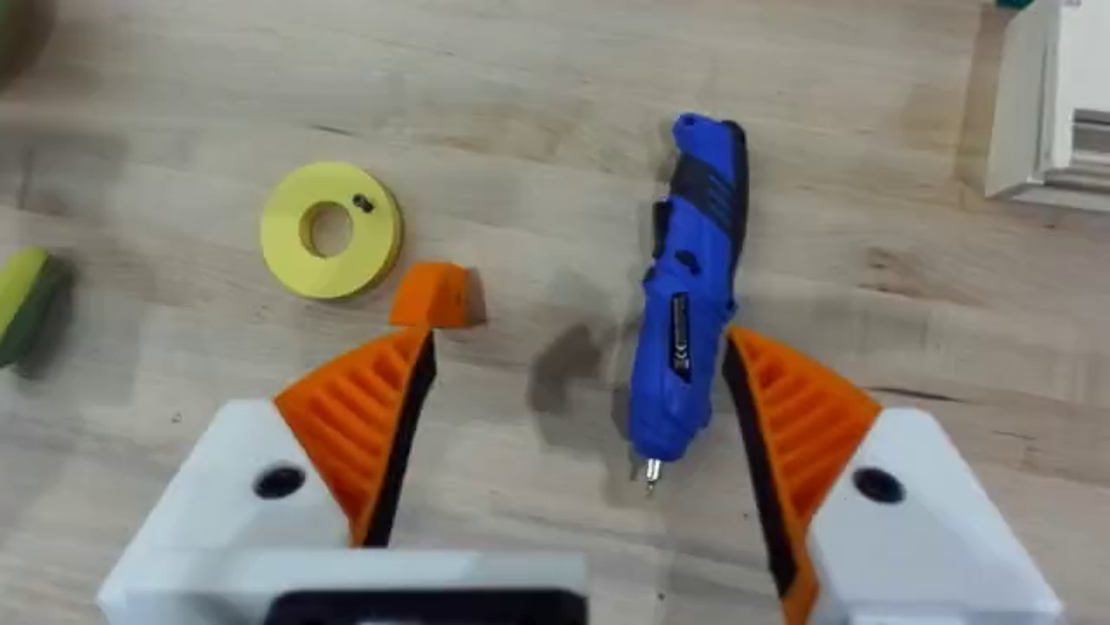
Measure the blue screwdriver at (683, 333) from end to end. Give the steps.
Real span ≈ 19.8 cm
Endpoints: (666, 461), (713, 120)
Span in pixels = √((713 - 666)² + (461 - 120)²) = 344 px
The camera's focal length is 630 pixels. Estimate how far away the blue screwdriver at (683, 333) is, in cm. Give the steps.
Depth = focal length · real span / span in pixels = 630 · 19.8 / 344 = 36.3 cm
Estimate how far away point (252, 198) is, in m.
0.430
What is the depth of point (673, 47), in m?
0.411
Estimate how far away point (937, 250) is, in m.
0.388
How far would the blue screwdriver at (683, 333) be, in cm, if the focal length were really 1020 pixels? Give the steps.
Depth = focal length · real span / span in pixels = 1020 · 19.8 / 344 = 58.7 cm
